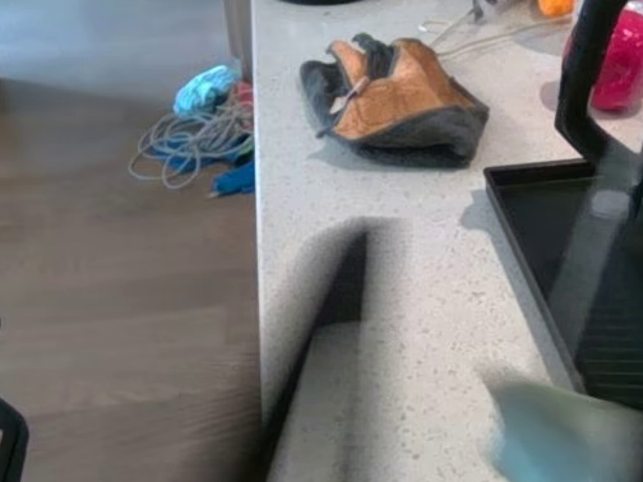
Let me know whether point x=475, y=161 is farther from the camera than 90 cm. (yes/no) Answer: No
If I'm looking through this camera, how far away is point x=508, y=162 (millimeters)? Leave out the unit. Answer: 610
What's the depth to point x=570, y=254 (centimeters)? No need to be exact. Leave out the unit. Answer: 50
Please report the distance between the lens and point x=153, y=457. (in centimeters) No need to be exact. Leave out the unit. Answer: 146
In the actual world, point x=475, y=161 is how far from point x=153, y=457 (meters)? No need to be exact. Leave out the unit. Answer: 1.03
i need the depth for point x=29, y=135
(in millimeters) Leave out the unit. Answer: 2528
